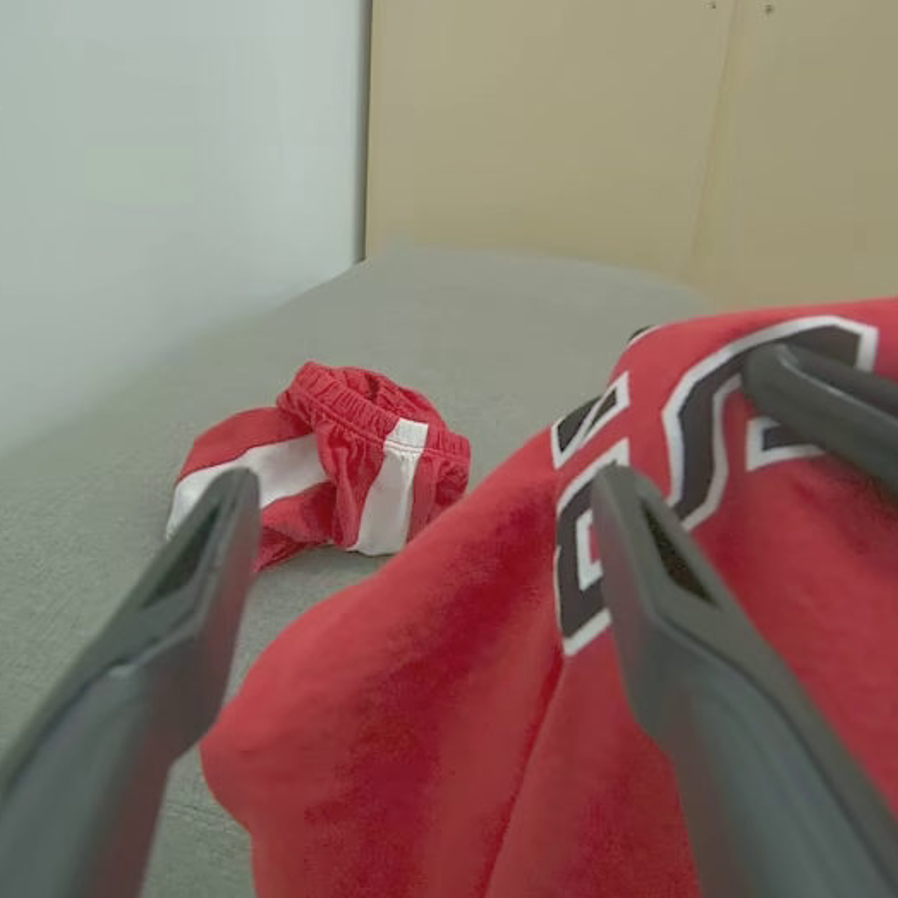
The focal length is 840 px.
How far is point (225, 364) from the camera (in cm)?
73.7
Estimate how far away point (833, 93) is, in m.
1.323
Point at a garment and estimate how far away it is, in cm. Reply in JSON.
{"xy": [356, 457], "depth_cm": 41.2}
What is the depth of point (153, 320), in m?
0.902
